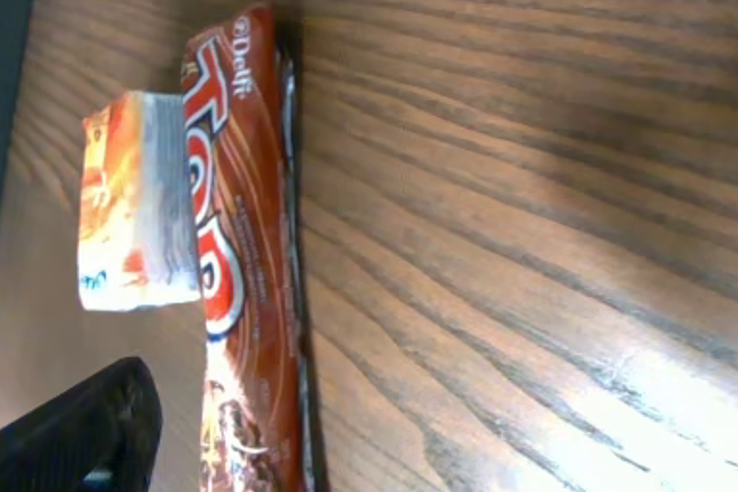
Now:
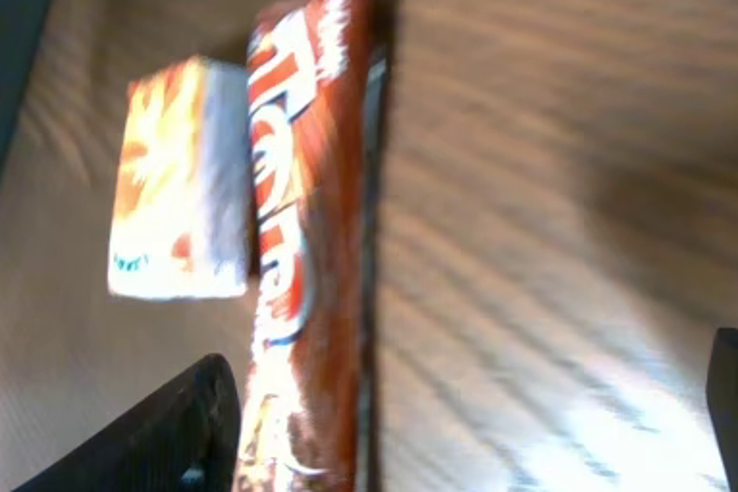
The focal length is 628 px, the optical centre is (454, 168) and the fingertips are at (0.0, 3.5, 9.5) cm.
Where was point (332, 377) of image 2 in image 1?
[268, 364]
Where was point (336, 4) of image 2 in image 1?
[239, 32]
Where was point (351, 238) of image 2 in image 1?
[279, 237]
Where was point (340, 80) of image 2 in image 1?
[249, 97]
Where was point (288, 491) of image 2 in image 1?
[236, 470]
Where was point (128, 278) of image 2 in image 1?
[94, 295]
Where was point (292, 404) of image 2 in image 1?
[232, 393]
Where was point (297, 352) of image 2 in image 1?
[231, 345]
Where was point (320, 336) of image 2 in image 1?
[252, 329]
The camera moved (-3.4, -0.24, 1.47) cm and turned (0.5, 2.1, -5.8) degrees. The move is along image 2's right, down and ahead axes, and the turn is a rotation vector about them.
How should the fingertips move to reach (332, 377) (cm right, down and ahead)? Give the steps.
In image 1: (268, 364)
Lens distortion: small
With the camera's turn undone = (268, 364) rotated by (-0.5, -2.1, 5.8) degrees = (223, 351)
Disparity in x = 223 - 332 = -109 px
Pixels from centre = 223 - 454 = -231 px
Depth = (focal length * move right - pixels from centre * move ahead) / disparity = (628 * (-3.4) - (-231) * 1.47) / (-109) = (-2135.2 - (-339.57)) / (-109) = -1795.63 / (-109) = 16.5 cm
Right of the camera = (x - centre x) * depth / focal length = (332 - 454) * 16.5 / 628 = -3.2 cm
Down from the camera = (y - centre y) * depth / focal length = (377 - 168) * 16.5 / 628 = 5.5 cm
Offset = (right, down, depth) - fingertips = (-3.2, 5.5, 16.5) - (0.0, 3.5, 9.5) = (-3.2, 2.0, 7.0) cm
Would the fingertips close on that exact spot? no
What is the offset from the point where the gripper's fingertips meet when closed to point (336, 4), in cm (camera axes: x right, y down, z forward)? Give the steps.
In image 1: (239, 32)
Lens distortion: small
With the camera's turn undone = (239, 32) rotated by (-0.5, -2.1, 5.8) degrees = (228, 14)
Disparity in x = 228 - 336 = -108 px
Pixels from centre = 228 - 454 = -226 px
Depth = (focal length * move right - pixels from centre * move ahead) / disparity = (628 * (-3.4) - (-226) * 1.47) / (-108) = (-2135.2 - (-332.22)) / (-108) = -1802.98 / (-108) = 16.7 cm
Right of the camera = (x - centre x) * depth / focal length = (336 - 454) * 16.7 / 628 = -3.1 cm
Down from the camera = (y - centre y) * depth / focal length = (4 - 168) * 16.7 / 628 = -4.4 cm
Offset = (right, down, depth) - fingertips = (-3.1, -4.4, 16.7) - (0.0, 3.5, 9.5) = (-3.1, -7.9, 7.2) cm
Would the fingertips close on that exact spot? no
